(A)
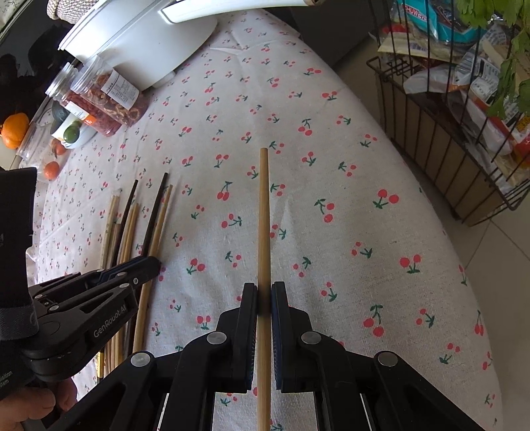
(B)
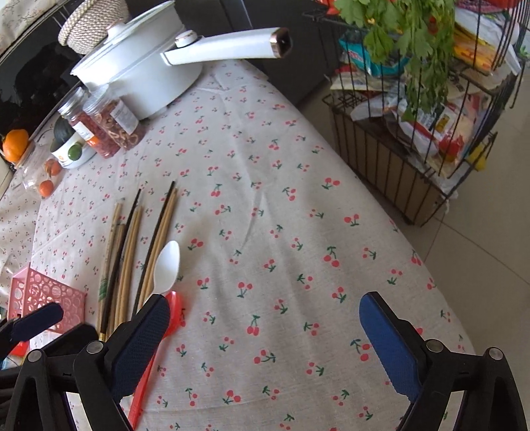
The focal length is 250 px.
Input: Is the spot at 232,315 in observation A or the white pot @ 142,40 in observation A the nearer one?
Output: spot at 232,315 in observation A
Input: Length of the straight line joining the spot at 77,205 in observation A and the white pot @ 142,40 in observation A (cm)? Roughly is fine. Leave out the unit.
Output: 27
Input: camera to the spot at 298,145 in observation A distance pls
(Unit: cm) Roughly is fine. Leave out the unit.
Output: 19
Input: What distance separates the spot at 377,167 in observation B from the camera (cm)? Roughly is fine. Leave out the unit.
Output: 45
